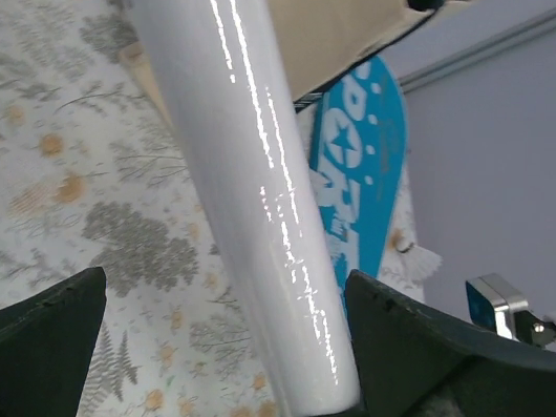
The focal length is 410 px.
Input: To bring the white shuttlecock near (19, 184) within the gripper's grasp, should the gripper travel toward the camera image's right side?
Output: no
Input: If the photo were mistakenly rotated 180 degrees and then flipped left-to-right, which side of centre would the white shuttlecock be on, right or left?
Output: left
